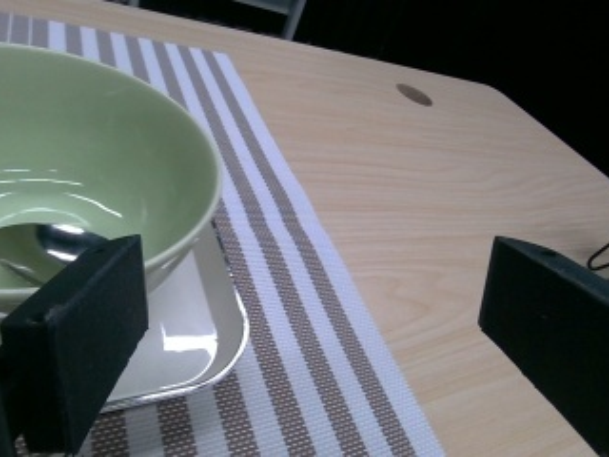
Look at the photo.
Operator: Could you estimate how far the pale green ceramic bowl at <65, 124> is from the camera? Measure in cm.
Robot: approx. 17.5 cm
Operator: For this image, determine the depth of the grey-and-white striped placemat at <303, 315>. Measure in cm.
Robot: approx. 20.8 cm
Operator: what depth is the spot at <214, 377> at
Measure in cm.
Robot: approx. 14.6 cm
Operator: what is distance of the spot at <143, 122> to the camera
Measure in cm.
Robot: approx. 17.6 cm
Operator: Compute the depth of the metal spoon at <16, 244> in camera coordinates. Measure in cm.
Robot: approx. 13.4 cm
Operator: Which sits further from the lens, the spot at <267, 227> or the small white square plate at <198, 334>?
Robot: the spot at <267, 227>
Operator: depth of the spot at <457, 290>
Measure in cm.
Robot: approx. 27.2 cm
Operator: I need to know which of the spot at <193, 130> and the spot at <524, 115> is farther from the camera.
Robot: the spot at <524, 115>
